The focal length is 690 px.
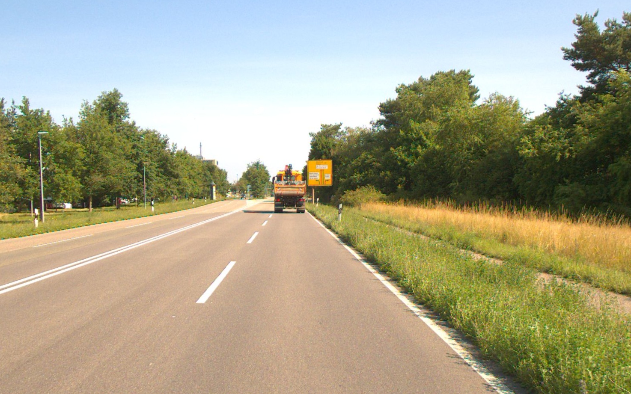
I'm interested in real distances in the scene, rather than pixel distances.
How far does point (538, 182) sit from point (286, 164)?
20.5 meters

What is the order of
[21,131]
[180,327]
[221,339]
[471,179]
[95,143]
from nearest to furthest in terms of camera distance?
[221,339], [180,327], [21,131], [471,179], [95,143]

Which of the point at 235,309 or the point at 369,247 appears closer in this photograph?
the point at 235,309

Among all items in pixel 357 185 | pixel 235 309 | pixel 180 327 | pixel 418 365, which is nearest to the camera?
pixel 418 365

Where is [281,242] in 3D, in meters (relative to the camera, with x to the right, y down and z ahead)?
(-1.07, 1.35, 21.52)

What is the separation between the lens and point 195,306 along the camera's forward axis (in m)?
9.30

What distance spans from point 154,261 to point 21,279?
3.53 metres

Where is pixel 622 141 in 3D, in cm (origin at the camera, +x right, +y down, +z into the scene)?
(1953, -338, 4425)

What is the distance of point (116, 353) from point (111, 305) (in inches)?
113

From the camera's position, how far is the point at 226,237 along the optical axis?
77.2 ft

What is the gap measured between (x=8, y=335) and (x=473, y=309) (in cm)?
519

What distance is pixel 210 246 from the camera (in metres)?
19.5

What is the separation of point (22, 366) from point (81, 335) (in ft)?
4.27

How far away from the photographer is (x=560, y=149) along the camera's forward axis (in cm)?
4759

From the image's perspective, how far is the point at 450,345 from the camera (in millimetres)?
7307

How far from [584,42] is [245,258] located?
140ft

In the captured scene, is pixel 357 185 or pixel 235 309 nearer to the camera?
pixel 235 309

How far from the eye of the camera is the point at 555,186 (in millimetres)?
47102

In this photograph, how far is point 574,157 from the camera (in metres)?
48.8

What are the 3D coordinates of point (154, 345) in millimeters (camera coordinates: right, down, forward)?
(-1599, 1405, 6839)

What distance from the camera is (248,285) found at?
1149 centimetres

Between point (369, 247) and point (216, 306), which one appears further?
point (369, 247)

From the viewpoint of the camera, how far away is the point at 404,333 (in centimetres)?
767
